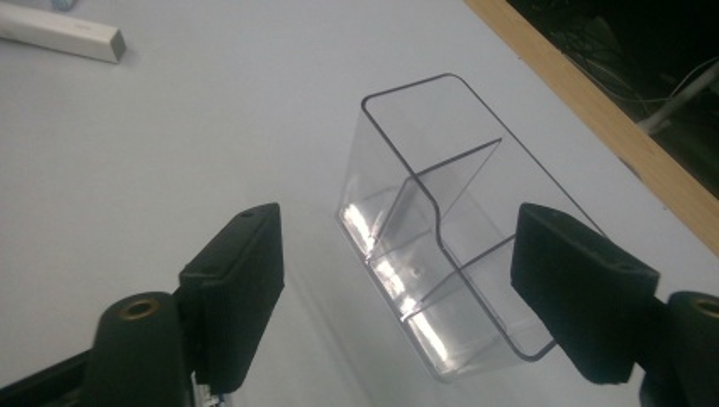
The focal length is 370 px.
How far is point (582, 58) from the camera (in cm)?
177.2
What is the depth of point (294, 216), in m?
0.24
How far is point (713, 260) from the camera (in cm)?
28.3
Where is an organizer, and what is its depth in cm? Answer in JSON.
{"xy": [445, 173], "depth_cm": 18.1}
